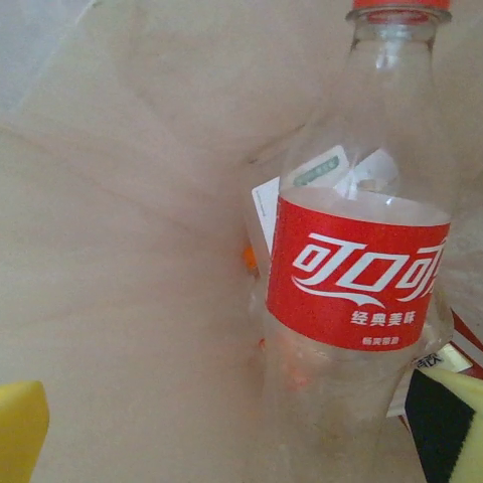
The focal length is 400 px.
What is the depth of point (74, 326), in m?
0.176
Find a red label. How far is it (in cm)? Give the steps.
Location: (360, 272)
Edge pixels: (271, 262), (430, 292)
Apparent span = sqrt((430 - 271)^2 + (292 - 262)^2) = 162 px
Real span: about 5.4 cm
Distance from the camera = focal length * real span / apparent span = 400 * 5.4 / 162 = 13.3 cm
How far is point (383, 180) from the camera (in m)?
0.120
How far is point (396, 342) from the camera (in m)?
0.129
